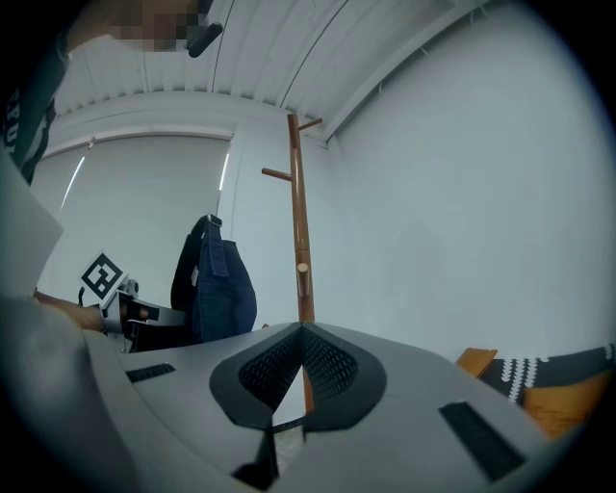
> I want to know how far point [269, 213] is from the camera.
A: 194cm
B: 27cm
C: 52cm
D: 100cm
D
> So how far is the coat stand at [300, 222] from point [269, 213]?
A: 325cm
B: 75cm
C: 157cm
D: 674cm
B
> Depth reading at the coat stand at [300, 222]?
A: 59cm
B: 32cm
B
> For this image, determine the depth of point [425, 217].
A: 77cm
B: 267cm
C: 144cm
A
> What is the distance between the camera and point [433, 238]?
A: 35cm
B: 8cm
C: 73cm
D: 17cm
C
